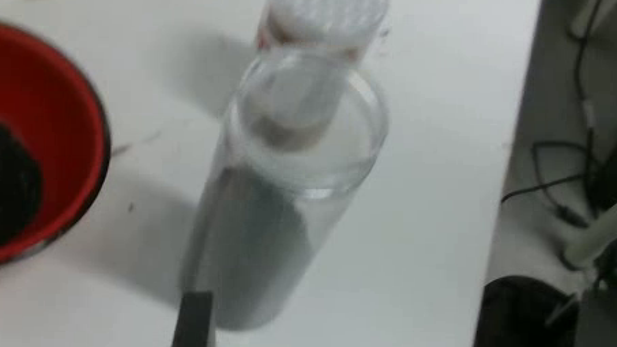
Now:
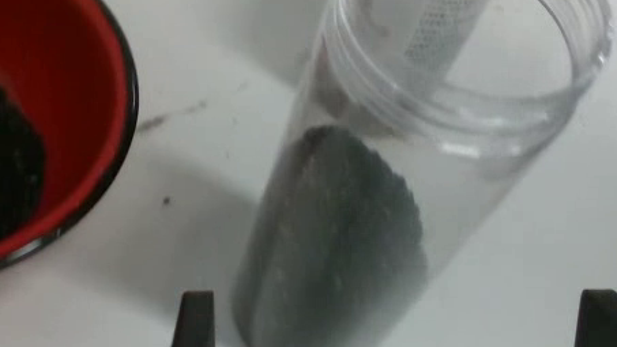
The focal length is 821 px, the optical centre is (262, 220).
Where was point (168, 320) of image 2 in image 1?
[135, 293]
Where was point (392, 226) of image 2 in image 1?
[277, 227]
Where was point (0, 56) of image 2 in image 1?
[8, 105]
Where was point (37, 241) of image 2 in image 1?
[43, 241]
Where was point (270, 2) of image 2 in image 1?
[205, 56]
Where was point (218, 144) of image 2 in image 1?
[168, 166]
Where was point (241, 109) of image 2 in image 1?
[185, 139]
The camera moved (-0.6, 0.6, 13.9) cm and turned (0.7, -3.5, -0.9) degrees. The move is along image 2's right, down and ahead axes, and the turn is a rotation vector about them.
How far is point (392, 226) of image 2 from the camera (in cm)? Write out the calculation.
In image 1: (277, 227)
Lens distortion: small
Without the rotation = (277, 227) rotated by (-0.7, 3.5, 0.9) degrees = (327, 238)
Parallax in x = 327 − 392 = -65 px
Pixels from centre = 327 − 262 = 65 px
Depth = (focal length × move right − pixels from centre × move ahead) ÷ parallax = (821 × (-0.6) − 65 × 13.9) ÷ (-65) = (-492.6 − 903.5) ÷ (-65) = -1396.1 ÷ (-65) = 21.5 cm
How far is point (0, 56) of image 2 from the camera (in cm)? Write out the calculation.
In image 1: (8, 105)
Lens distortion: small
Without the rotation = (8, 105) rotated by (-0.7, 3.5, 0.9) degrees = (64, 114)
Parallax in x = 64 − 0 = 64 px
Pixels from centre = 64 − 262 = -198 px
Depth = (focal length × move right − pixels from centre × move ahead) ÷ parallax = (821 × (-0.6) − (-198) × 13.9) ÷ 64 = (-492.6 − (-2752.2)) ÷ 64 = 2259.6 ÷ 64 = 35.3 cm
